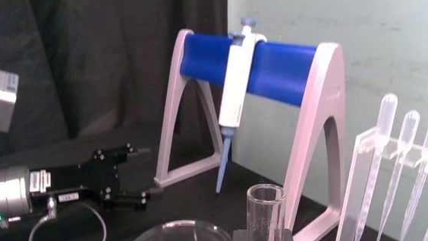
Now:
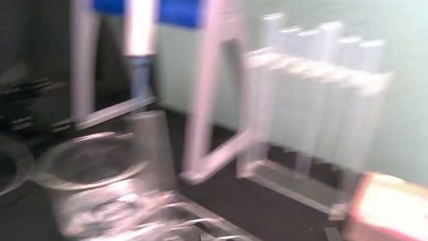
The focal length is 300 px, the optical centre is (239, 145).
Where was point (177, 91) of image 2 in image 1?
[248, 145]
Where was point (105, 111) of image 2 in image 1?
[181, 169]
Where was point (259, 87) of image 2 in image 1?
[363, 172]
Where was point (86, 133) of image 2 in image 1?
[162, 192]
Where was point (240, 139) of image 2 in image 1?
[326, 219]
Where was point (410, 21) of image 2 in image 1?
out of view
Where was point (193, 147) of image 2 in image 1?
hidden
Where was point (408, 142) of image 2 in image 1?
out of view
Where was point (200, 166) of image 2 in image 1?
out of view
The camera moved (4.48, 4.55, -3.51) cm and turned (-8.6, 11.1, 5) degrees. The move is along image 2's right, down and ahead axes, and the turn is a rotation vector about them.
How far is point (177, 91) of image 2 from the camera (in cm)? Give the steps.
Match in image 1: (248, 145)
Lens distortion: small
Corrected for the turn = (248, 145) rotated by (8.6, -11.1, -5) degrees = (187, 101)
Shift in x = 187 - 177 = 10 px
Pixels from centre = 187 - 239 = -52 px
Depth = (focal length * move right - pixels from centre * move ahead) / shift = (300 * 4.48 - (-52) * (-3.51)) / 10 = (1344 - 182.52) / 10 = 1161.48 / 10 = 116.1 cm
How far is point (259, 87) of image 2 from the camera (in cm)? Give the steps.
Match in image 1: (363, 172)
Lens distortion: small
Corrected for the turn = (363, 172) rotated by (8.6, -11.1, -5) degrees = (299, 119)
Shift in x = 299 - 259 = 40 px
Pixels from centre = 299 - 239 = 60 px
Depth = (focal length * move right - pixels from centre * move ahead) / shift = (300 * 4.48 - 60 * (-3.51)) / 40 = (1344 - (-210.6)) / 40 = 1554.6 / 40 = 38.9 cm
